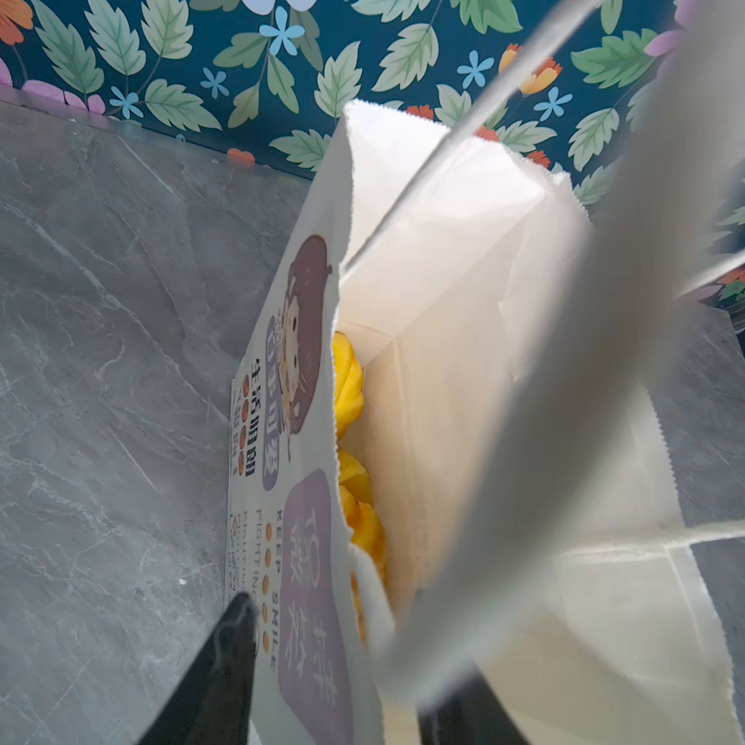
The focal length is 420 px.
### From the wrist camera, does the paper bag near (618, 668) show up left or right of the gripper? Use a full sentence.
The paper bag near (618, 668) is positioned to the gripper's right.

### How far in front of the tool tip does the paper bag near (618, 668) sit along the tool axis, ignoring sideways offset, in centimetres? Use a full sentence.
Looking down the gripper's axis, the fingertips are behind the paper bag near (618, 668) by 2.0 centimetres.

